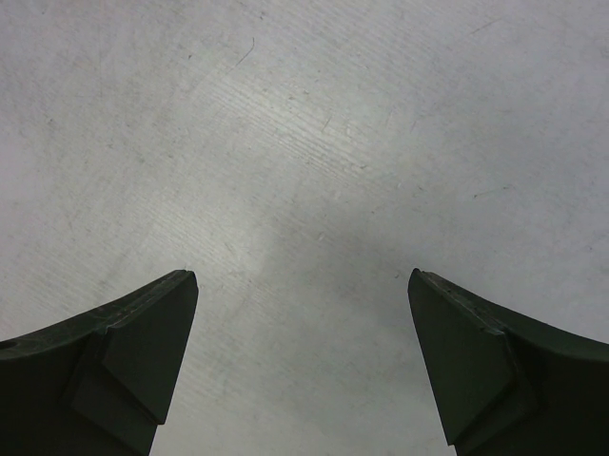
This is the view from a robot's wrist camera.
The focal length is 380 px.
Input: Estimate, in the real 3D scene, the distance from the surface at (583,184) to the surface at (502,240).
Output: 57 millimeters
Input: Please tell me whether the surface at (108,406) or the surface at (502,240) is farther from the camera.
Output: the surface at (502,240)
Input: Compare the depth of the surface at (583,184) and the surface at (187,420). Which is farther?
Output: the surface at (187,420)
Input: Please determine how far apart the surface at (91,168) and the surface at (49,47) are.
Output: 86 millimeters
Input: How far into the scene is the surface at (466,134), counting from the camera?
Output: 226 millimeters
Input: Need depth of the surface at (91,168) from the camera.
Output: 252 millimeters
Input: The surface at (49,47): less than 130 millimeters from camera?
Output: no
